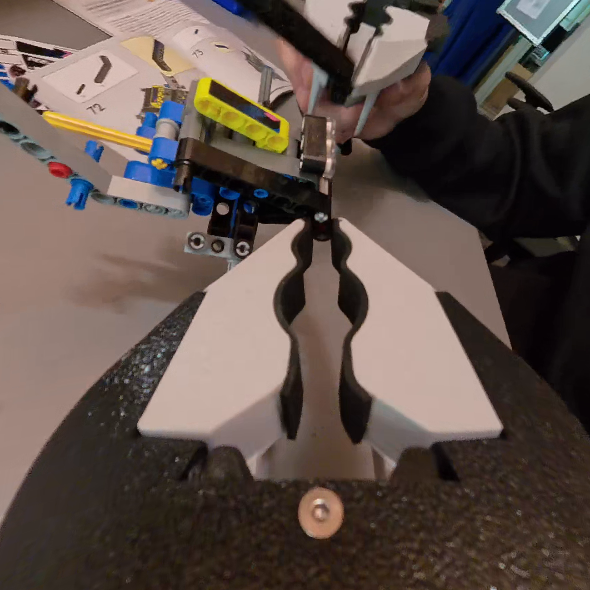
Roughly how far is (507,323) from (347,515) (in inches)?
13.15

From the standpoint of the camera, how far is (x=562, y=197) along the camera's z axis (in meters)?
0.334

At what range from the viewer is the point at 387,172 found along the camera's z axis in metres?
0.373

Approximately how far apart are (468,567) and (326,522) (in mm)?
19

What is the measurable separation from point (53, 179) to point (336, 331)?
170 mm

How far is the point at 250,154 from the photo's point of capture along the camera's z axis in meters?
0.121

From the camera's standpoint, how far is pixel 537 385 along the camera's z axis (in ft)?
0.231

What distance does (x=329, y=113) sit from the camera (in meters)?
0.235

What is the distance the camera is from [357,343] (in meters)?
0.082

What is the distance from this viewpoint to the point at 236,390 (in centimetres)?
7.5

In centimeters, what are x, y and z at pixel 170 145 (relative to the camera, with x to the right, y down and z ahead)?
(-3.8, -4.7, 11.2)

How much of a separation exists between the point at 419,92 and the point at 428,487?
0.254m

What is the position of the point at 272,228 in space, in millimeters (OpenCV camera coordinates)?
(-14, -46, 243)

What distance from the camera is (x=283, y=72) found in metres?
0.400

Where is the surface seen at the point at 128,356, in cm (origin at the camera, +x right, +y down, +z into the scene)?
(-3.5, 1.2, 8.3)

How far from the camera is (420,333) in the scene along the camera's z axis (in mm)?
83
